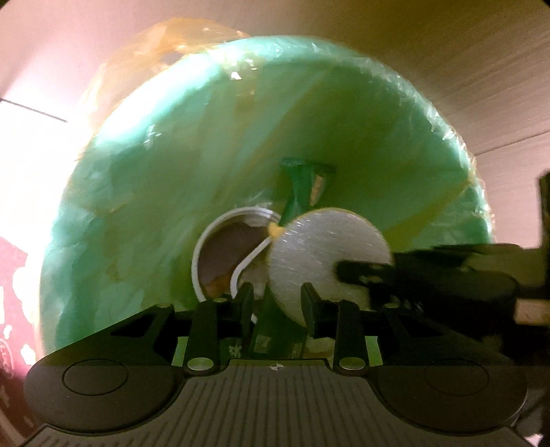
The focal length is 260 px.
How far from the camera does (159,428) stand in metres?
0.036

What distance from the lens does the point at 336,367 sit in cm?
6.0

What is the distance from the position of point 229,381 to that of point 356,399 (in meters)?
0.030

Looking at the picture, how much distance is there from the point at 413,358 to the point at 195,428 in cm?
5.7

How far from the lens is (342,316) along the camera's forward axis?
90 mm

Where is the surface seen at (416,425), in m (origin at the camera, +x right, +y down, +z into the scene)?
(0.029, 0.041, 0.035)

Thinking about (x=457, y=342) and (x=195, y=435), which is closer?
(x=195, y=435)

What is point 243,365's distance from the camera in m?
0.061

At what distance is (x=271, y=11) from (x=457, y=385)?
0.748 ft

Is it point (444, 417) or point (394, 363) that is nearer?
point (444, 417)

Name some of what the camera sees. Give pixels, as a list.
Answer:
- green bag (172,172)
- green wrapper (303,189)
- pale wood-look floor (481,69)
- white cup (223,248)

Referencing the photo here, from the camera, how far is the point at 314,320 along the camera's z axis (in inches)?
4.05

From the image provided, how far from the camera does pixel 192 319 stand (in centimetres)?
8.2

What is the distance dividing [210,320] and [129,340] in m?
0.029

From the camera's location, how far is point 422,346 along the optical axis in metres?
0.060

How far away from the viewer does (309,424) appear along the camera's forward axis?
0.041 m

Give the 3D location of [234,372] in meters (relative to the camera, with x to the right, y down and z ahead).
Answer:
(-0.011, 0.037, 0.057)
